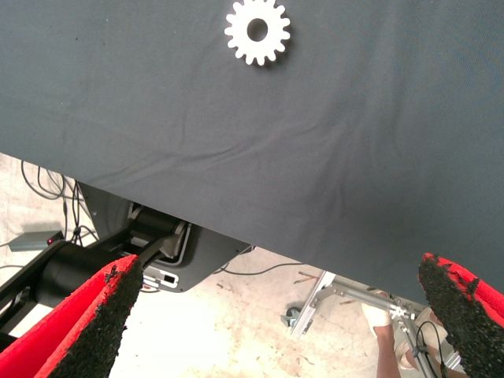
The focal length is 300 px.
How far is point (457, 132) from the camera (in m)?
0.27
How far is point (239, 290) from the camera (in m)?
1.34
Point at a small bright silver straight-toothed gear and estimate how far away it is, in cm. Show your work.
Location: (263, 49)
Edge pixels: (225, 33), (289, 33)
Span in pixels = 289 - 225 = 64 px
Actual span ≈ 4.9 cm
Distance = focal length * actual span / span in pixels = 300 * 4.9 / 64 = 23.0 cm
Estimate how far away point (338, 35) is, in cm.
24.7
